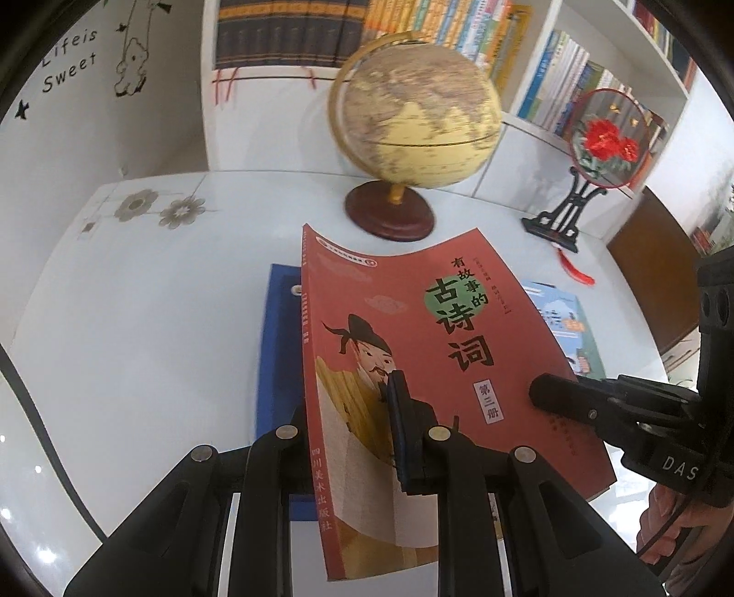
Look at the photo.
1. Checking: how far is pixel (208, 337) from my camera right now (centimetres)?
About 25.2 cm.
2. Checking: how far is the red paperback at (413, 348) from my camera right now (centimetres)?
About 16.9 cm.
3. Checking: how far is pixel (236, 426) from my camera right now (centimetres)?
About 21.3 cm.
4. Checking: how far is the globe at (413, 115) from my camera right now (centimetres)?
About 21.3 cm.
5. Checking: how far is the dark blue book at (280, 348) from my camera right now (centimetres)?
About 21.8 cm.
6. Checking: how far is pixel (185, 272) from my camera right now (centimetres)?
About 28.9 cm.
